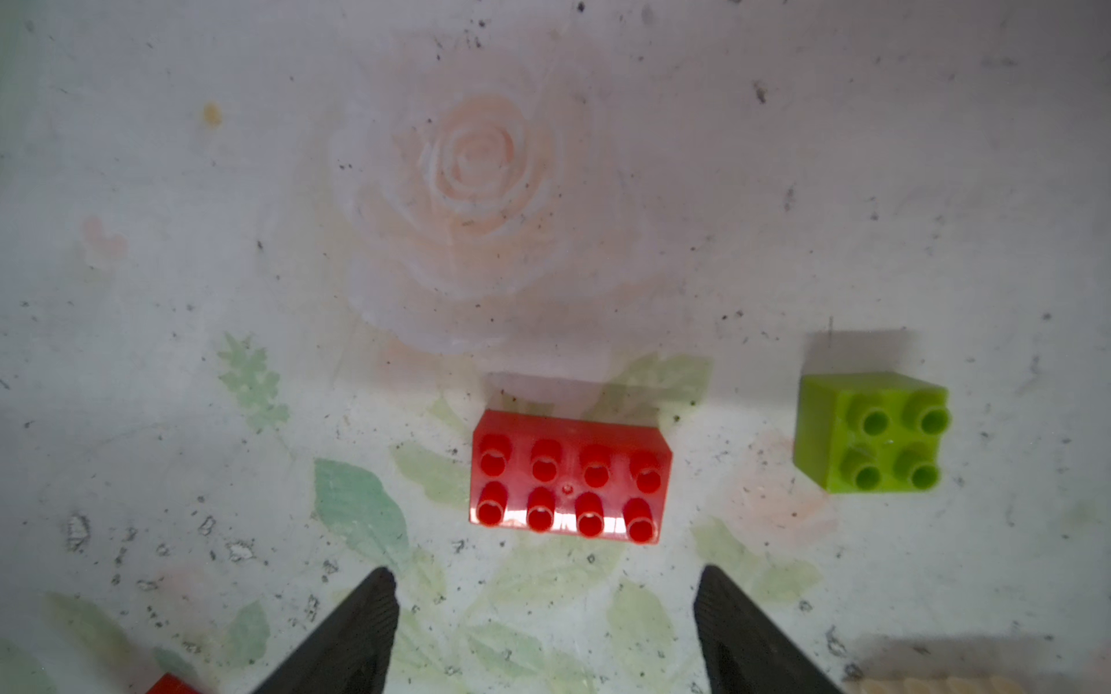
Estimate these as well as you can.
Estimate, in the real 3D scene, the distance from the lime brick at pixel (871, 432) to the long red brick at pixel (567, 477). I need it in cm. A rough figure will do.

Roughly 9cm

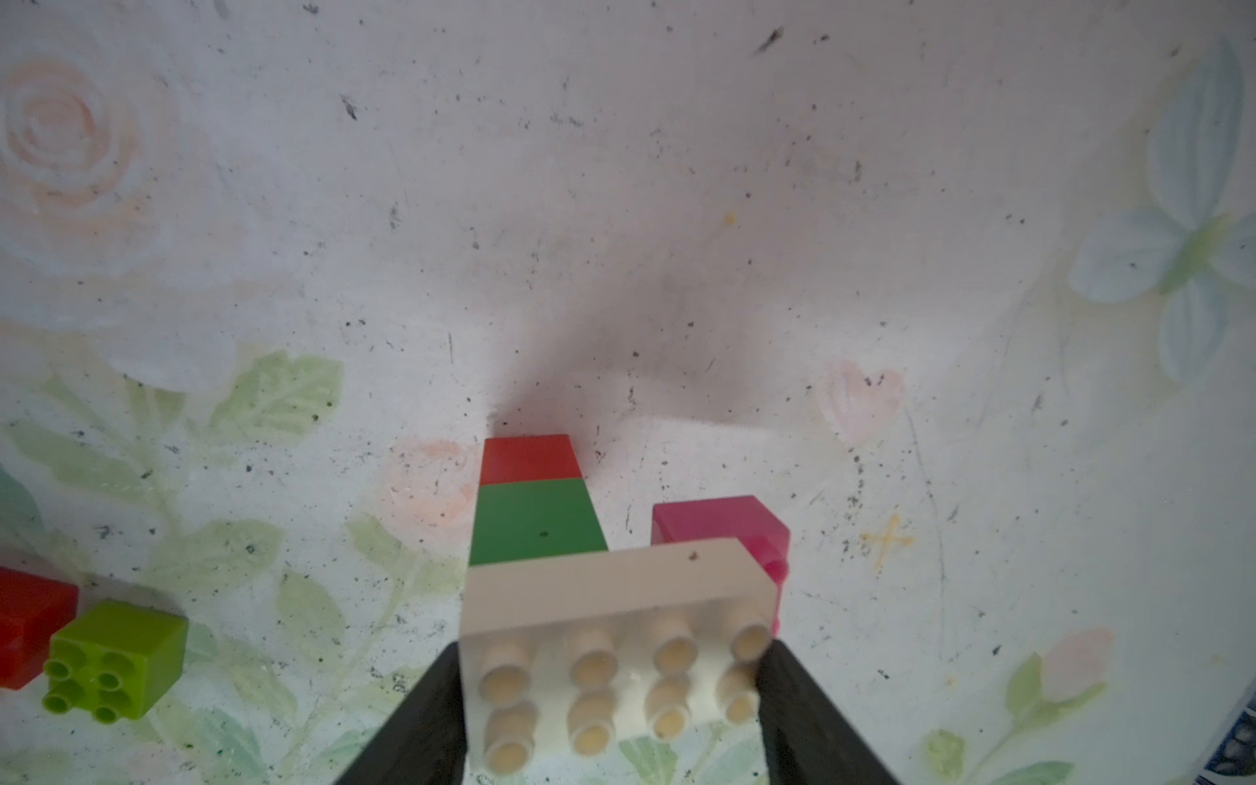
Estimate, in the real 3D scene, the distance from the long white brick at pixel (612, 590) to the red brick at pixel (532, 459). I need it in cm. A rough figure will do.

Roughly 7cm

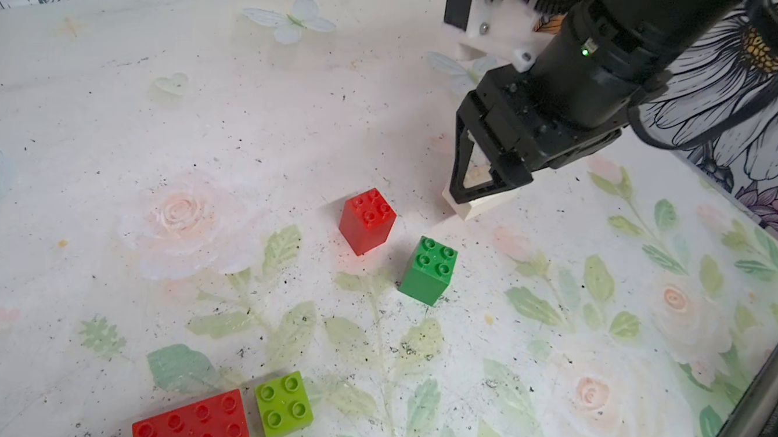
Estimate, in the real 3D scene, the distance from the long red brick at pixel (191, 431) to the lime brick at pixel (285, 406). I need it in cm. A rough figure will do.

Roughly 6cm

